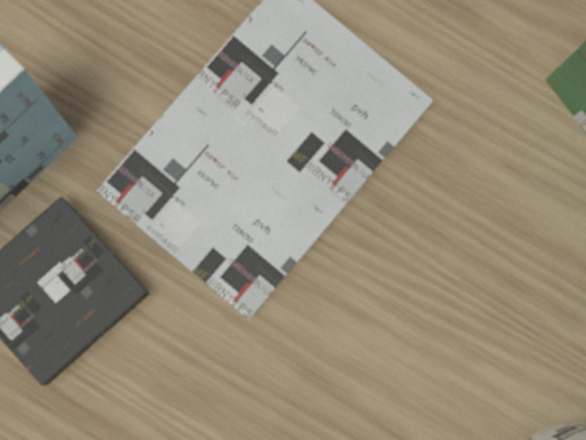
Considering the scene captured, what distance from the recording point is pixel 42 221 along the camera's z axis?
767 mm

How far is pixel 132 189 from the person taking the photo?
0.789 meters

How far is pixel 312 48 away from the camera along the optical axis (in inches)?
31.64

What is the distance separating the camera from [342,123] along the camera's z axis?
79.9 centimetres

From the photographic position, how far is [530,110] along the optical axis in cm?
81.4

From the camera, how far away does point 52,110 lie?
707 mm

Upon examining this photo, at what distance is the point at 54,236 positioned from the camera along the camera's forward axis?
2.515ft

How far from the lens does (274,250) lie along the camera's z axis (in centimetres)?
78.8
